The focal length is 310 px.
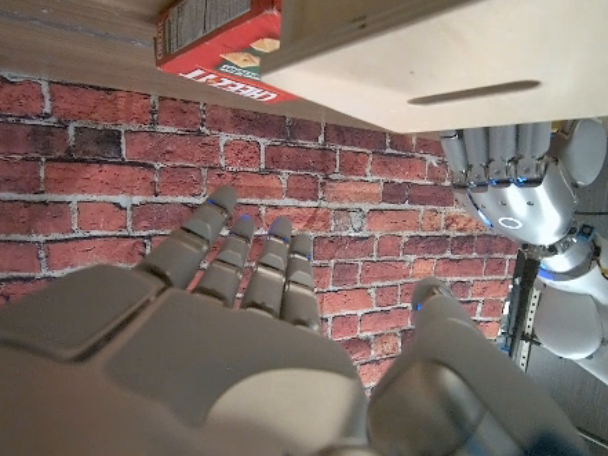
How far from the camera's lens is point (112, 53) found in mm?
448

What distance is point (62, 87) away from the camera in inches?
24.01

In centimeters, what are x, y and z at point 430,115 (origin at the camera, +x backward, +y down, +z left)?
(-20.6, -6.9, -8.4)

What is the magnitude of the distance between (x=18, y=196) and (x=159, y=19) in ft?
1.682

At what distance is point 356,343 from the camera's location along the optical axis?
3.011 ft

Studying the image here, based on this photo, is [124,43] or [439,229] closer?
[124,43]

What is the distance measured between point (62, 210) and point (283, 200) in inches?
18.70

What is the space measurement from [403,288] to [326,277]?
28.7cm

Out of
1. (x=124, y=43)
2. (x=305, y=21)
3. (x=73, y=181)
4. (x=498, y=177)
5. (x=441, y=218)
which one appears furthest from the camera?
(x=441, y=218)

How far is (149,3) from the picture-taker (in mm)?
314

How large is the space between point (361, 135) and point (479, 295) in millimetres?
729

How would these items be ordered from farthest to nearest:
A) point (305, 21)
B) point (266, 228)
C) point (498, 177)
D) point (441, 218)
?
point (441, 218) > point (266, 228) > point (498, 177) > point (305, 21)

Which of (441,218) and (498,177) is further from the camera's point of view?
(441,218)

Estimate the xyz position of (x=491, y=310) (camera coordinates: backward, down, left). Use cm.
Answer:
(-116.4, 29.1, -70.9)

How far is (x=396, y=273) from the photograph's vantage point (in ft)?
3.158

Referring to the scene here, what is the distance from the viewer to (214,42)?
271 mm

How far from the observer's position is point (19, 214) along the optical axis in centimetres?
60.9

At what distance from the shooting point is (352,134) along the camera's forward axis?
83.6 cm

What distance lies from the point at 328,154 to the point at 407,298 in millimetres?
501

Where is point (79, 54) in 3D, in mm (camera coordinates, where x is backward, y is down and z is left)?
(-462, -238, 334)

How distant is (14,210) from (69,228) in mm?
95

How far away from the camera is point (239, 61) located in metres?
0.310

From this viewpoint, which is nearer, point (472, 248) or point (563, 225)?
point (563, 225)
